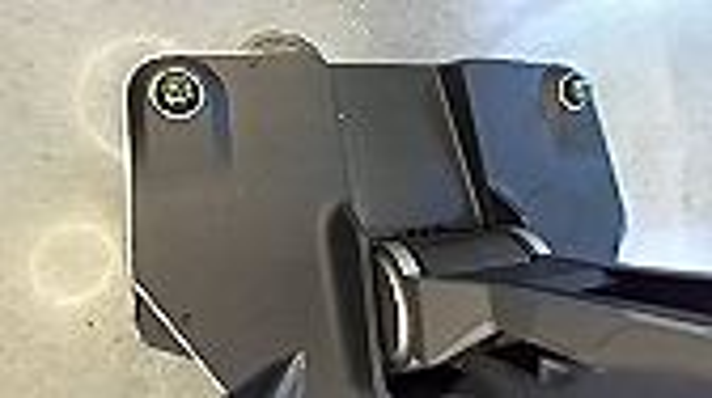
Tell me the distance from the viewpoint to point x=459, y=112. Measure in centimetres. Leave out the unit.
54.6

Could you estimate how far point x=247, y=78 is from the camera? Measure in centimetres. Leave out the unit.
44.5

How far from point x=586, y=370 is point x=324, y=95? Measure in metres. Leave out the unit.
0.375

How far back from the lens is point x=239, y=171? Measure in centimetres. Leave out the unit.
42.4

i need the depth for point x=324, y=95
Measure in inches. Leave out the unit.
18.4

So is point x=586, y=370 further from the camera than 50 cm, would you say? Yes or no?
No.

